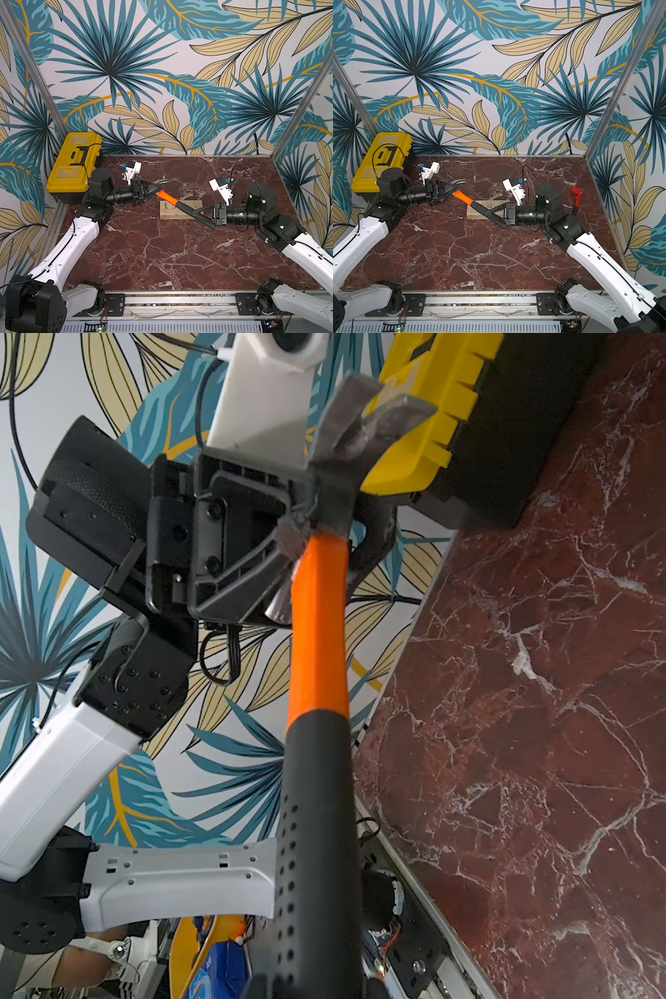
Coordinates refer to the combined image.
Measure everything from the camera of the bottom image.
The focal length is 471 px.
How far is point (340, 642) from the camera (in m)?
0.130
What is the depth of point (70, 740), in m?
0.323
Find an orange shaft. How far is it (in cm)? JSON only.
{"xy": [318, 623], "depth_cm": 13.2}
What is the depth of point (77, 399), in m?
0.553
